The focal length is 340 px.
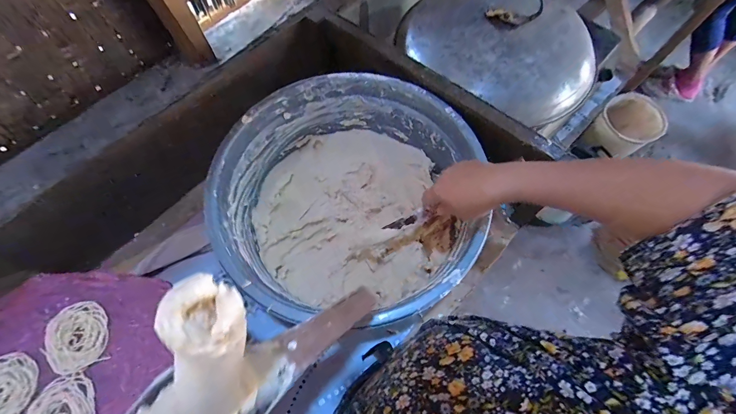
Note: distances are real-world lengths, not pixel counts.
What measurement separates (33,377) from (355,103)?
0.570 meters

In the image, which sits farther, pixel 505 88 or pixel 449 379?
pixel 505 88

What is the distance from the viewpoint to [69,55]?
572 millimetres

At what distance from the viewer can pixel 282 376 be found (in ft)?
0.783

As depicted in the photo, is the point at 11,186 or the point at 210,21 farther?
the point at 210,21

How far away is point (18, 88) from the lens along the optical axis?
549mm

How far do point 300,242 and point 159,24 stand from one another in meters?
0.491

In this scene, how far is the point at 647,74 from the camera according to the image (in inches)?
66.80

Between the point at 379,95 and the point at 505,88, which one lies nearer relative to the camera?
the point at 379,95

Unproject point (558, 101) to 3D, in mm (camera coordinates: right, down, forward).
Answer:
(415, -230, 735)

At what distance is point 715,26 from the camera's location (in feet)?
4.336

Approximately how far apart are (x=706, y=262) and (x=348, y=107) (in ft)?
1.742

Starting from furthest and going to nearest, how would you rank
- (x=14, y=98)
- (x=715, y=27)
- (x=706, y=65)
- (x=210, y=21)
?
1. (x=706, y=65)
2. (x=715, y=27)
3. (x=210, y=21)
4. (x=14, y=98)

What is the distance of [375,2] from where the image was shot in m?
0.894

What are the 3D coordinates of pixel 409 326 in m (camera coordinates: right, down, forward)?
(0.070, 0.203, 0.574)

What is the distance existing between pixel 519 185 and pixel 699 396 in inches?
8.93

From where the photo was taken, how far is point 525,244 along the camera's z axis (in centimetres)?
132.2

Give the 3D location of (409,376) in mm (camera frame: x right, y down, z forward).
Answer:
(38, 155, 309)

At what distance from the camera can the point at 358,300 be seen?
318mm

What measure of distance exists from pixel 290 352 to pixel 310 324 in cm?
2.9

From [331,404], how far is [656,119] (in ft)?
5.362

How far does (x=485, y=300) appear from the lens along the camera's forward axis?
1.298 meters

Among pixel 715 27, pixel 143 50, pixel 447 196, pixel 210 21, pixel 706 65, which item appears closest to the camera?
pixel 447 196
